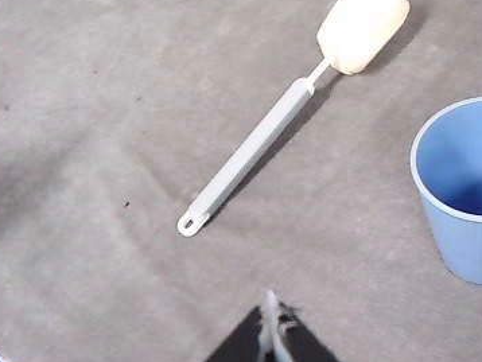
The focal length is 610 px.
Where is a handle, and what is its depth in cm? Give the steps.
Position in the image: (212, 198)
Edge pixels: (181, 233), (309, 81)
Size in pixels = sqrt((309 - 181)^2 + (233 - 81)^2) = 199 px
Physical size: about 16.5 cm
Depth = focal length * physical size / size in pixels = 610 * 16.5 / 199 = 50.6 cm
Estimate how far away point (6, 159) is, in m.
0.578
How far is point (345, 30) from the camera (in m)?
0.497
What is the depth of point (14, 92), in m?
0.628
